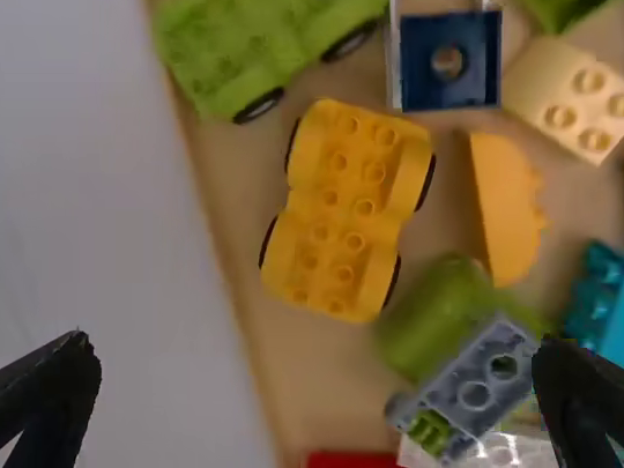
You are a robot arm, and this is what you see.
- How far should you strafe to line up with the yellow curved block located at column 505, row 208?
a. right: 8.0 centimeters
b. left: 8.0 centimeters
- a
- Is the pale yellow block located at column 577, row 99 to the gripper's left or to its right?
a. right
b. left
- a
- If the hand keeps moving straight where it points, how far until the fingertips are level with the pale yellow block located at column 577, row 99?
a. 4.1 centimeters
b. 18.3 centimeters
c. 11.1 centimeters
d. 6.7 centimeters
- c
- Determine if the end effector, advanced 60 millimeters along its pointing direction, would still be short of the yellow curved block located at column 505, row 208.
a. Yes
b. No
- a
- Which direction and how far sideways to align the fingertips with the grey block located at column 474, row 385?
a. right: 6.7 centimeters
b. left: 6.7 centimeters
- a
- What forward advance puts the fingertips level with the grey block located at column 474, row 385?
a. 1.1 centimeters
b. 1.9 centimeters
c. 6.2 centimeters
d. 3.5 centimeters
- c
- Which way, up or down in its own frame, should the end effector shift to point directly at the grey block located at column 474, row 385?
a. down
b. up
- a
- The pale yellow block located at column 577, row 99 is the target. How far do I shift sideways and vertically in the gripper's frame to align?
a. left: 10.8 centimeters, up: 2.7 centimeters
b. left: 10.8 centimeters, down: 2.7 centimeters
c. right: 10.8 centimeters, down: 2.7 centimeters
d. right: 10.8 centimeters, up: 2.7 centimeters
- d
